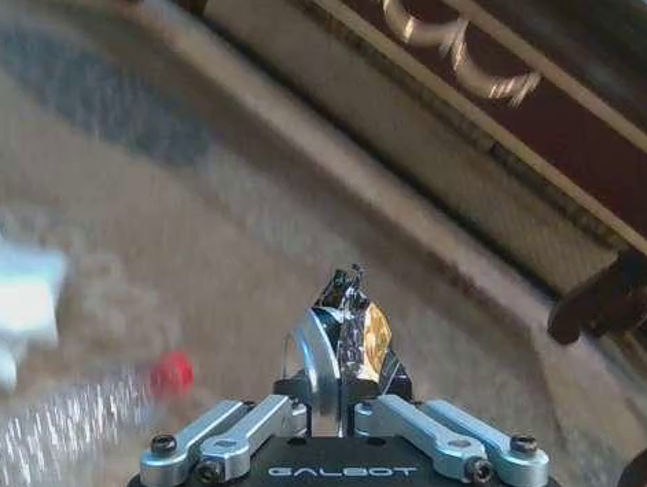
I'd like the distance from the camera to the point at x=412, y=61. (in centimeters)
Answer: Its depth is about 76 cm.
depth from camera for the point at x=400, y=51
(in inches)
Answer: Estimated at 30 in.
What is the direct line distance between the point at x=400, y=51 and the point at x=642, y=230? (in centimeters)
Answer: About 41 cm, straight-line.
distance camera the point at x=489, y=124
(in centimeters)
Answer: It's 76 cm away.
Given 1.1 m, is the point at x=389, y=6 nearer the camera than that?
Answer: Yes
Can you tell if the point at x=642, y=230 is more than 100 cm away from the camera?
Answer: No
